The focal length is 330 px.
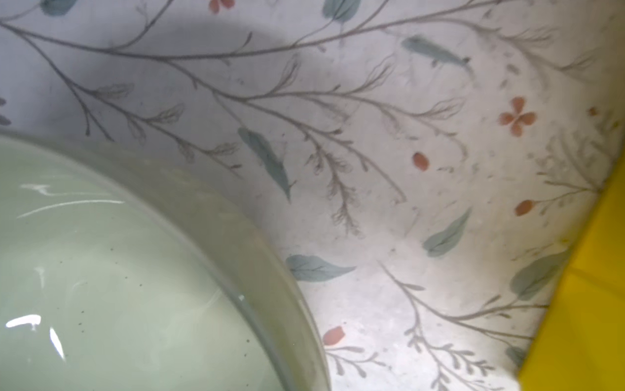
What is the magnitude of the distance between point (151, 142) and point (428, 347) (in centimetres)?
15.2

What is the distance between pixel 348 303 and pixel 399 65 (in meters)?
0.098

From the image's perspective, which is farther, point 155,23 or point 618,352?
point 155,23

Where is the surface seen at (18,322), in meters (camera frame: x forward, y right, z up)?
(0.118, -0.105, -0.043)

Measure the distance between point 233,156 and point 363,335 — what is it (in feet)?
0.318

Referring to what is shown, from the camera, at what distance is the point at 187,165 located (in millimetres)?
145

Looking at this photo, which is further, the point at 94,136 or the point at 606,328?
the point at 94,136

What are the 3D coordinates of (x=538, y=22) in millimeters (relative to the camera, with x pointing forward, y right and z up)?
(134, 89, 62)

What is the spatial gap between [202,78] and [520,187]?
140 millimetres

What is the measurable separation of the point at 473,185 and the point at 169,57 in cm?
13.5

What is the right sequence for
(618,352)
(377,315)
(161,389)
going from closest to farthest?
(618,352) → (161,389) → (377,315)

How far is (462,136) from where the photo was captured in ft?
0.459

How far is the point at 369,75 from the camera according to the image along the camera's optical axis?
0.454 feet

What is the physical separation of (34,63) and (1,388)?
11.7 cm

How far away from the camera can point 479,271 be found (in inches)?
5.78

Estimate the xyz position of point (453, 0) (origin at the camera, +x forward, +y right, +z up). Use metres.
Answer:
(0.134, 0.055, 0.070)

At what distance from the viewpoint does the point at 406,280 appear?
0.148 meters

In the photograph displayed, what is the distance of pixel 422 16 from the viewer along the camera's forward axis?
13.5cm

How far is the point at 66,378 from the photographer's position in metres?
0.124

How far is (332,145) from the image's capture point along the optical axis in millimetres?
142

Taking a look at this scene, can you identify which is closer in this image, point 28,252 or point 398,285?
point 28,252

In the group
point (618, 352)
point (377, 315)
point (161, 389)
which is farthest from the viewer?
point (377, 315)

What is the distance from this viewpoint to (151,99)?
14.3 cm
